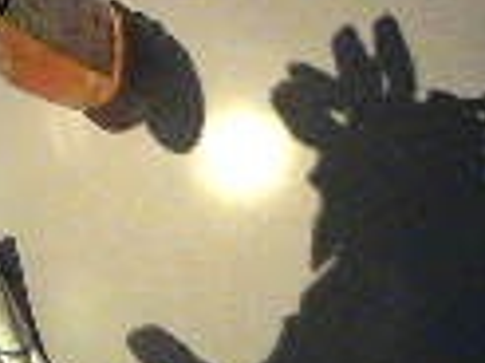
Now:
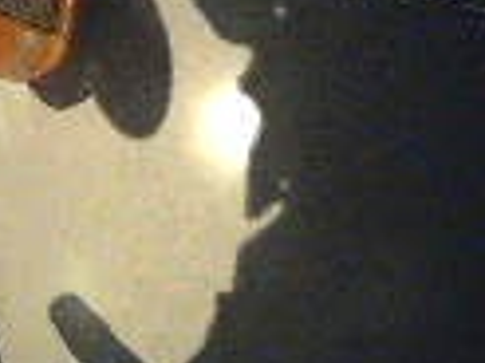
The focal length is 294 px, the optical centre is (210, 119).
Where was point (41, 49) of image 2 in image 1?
[99, 86]
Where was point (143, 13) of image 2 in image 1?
[179, 63]
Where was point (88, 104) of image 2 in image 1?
[139, 130]
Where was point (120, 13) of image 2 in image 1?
[157, 61]
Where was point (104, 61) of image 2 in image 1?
[147, 98]
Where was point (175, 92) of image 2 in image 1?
[208, 123]
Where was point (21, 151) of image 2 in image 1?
[77, 166]
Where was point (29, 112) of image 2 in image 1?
[84, 135]
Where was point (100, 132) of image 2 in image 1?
[150, 151]
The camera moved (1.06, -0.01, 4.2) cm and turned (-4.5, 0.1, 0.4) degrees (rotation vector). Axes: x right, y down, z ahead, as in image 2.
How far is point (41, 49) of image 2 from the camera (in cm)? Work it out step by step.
Same point in image 1: (99, 86)
Lens distortion: too large to triangulate
Depth by eye ≈ 11.3 cm
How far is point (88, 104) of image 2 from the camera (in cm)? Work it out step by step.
Same point in image 1: (139, 130)
Lens distortion: too large to triangulate
Depth by eye ≈ 11.2 cm
